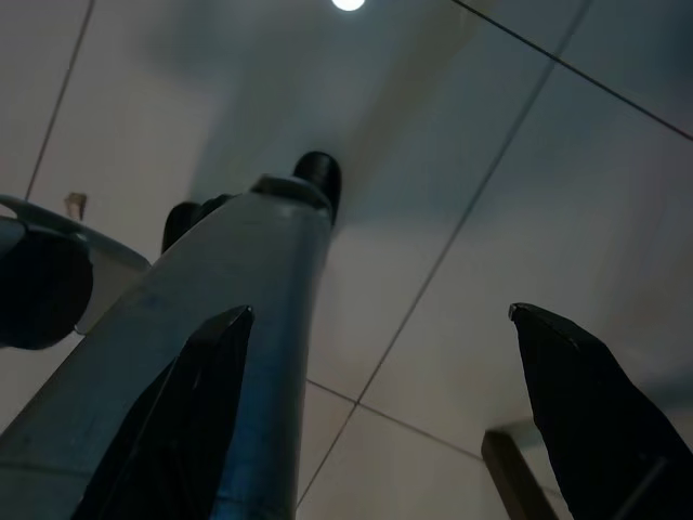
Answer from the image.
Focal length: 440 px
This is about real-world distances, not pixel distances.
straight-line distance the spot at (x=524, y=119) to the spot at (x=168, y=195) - 495mm
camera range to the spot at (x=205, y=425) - 80mm
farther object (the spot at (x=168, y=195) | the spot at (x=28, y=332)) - the spot at (x=168, y=195)
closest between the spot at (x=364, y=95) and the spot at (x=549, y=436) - the spot at (x=549, y=436)
